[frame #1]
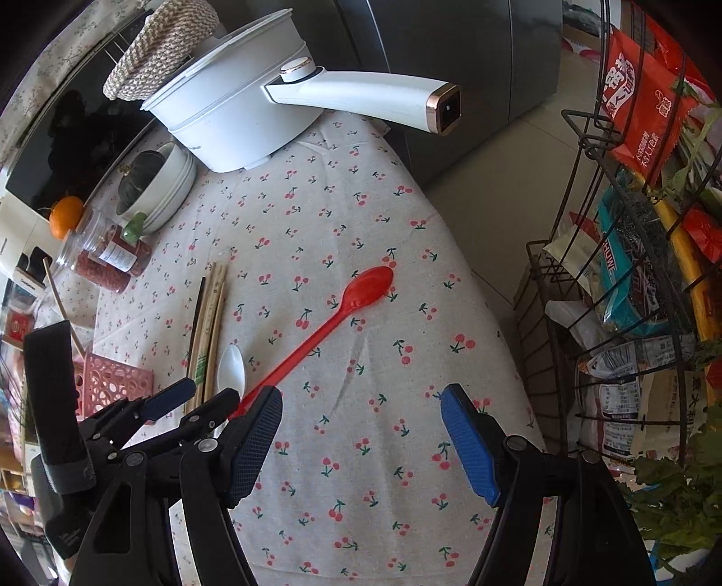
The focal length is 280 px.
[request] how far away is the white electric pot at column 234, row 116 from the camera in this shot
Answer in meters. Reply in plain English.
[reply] The range from the camera to the white electric pot at column 234, row 116 is 0.230 m.
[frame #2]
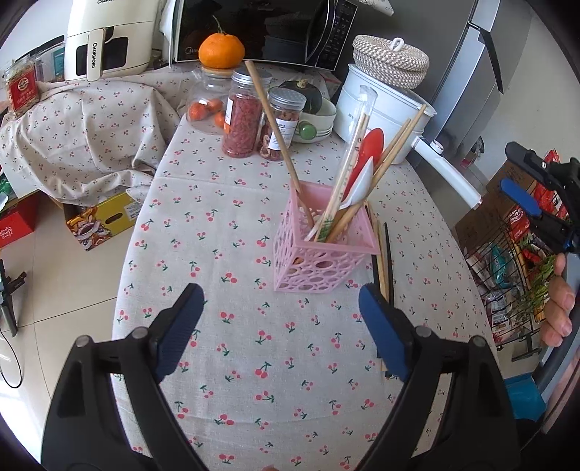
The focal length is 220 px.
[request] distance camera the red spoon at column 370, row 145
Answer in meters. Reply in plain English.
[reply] The image puts the red spoon at column 370, row 145 at a depth of 0.186 m.
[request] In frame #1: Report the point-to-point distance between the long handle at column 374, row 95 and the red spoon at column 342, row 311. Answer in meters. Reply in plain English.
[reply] The distance of the long handle at column 374, row 95 from the red spoon at column 342, row 311 is about 0.171 m.
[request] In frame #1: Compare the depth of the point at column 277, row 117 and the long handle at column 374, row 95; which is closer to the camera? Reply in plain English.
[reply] Between the point at column 277, row 117 and the long handle at column 374, row 95, the one more in the foreground is the long handle at column 374, row 95.
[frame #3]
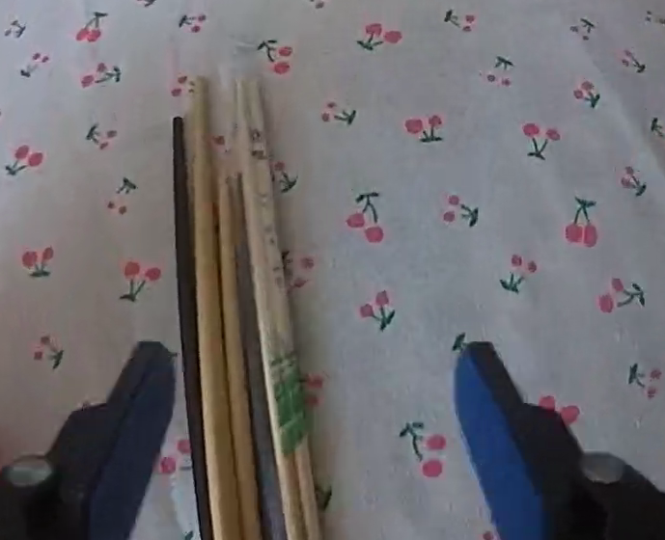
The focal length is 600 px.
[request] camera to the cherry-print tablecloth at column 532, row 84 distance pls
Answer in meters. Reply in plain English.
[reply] The camera is separated from the cherry-print tablecloth at column 532, row 84 by 0.210 m.
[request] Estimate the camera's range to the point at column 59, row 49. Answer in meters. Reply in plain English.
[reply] The depth at the point at column 59, row 49 is 0.226 m.
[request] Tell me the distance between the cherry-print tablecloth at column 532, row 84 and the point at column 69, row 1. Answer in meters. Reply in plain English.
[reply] Going straight from the cherry-print tablecloth at column 532, row 84 to the point at column 69, row 1 covers 0.207 m.
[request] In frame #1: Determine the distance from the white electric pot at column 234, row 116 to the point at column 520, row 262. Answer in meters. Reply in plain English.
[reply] The distance separating the white electric pot at column 234, row 116 and the point at column 520, row 262 is roughly 0.554 m.
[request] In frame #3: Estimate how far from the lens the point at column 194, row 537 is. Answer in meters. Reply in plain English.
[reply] The point at column 194, row 537 lies at roughly 0.169 m from the camera.
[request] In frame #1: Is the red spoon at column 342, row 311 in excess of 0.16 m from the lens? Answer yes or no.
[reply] yes
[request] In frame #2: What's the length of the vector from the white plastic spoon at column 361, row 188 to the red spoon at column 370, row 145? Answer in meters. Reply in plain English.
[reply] As the crow flies, the white plastic spoon at column 361, row 188 to the red spoon at column 370, row 145 is 0.046 m.
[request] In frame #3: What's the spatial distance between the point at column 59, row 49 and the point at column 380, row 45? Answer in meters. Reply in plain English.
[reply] The real-world distance between the point at column 59, row 49 and the point at column 380, row 45 is approximately 0.139 m.
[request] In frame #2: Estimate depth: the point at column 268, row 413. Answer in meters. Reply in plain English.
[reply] The point at column 268, row 413 lies at roughly 0.155 m from the camera.
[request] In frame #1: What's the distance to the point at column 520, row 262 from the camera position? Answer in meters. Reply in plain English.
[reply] Looking through the camera, the point at column 520, row 262 is about 0.499 m away.
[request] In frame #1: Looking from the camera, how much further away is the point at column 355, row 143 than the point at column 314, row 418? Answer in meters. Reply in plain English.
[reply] Relative to the point at column 314, row 418, the point at column 355, row 143 is further back by 0.085 m.
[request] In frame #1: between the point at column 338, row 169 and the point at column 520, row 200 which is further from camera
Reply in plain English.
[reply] Between the point at column 338, row 169 and the point at column 520, row 200, the greater distance from the camera belongs to the point at column 520, row 200.
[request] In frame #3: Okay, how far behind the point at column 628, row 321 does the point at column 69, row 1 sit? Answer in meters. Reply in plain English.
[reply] The distance from the camera to the point at column 69, row 1 minus the distance to the point at column 628, row 321 comes out to 0.054 m.
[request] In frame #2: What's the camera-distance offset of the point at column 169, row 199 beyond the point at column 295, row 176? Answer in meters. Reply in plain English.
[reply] The depth gap between the point at column 295, row 176 and the farther point at column 169, row 199 is 0.085 m.
